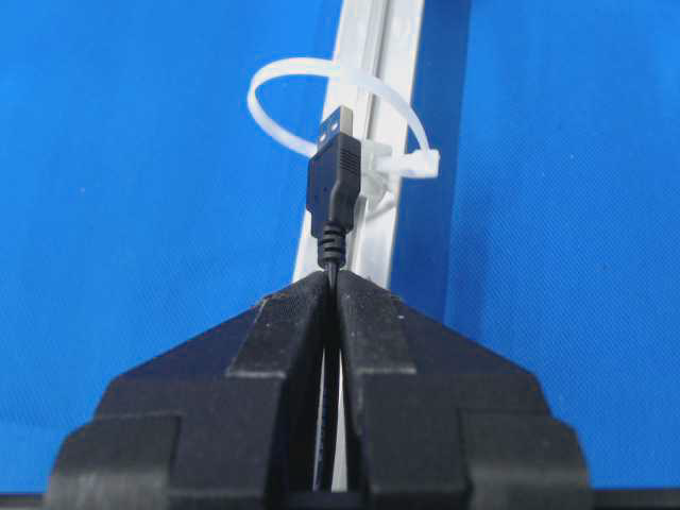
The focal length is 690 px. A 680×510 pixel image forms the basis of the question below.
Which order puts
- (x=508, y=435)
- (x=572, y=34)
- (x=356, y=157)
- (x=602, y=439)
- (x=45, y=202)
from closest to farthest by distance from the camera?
(x=508, y=435) → (x=356, y=157) → (x=602, y=439) → (x=45, y=202) → (x=572, y=34)

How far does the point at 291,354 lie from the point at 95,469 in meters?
0.034

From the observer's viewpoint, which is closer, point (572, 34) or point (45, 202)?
point (45, 202)

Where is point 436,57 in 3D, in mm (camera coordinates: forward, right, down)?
(279, 41, -84)

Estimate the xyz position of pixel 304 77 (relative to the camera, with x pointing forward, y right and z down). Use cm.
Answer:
(26.9, -1.2, -7.3)

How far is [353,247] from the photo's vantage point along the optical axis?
212 mm

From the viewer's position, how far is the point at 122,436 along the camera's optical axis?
0.228ft

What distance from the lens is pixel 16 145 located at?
0.820ft

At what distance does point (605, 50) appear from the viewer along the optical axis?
0.939ft

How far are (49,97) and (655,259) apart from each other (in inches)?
9.10

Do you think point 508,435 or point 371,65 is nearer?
point 508,435

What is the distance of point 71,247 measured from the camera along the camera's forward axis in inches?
9.28

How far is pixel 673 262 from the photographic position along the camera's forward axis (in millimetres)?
249

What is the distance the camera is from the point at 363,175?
21.4cm

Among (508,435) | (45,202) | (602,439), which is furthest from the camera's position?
(45,202)

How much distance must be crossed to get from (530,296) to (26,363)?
0.553ft

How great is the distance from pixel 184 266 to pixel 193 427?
0.169 meters

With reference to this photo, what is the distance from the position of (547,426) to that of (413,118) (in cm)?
13.2

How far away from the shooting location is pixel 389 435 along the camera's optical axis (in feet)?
0.236

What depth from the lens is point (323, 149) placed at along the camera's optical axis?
0.176 metres

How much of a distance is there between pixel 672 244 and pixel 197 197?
173 millimetres

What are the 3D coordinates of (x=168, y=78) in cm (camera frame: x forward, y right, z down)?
(26.5, -6.4, -7.2)

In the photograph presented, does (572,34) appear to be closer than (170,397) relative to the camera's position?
No
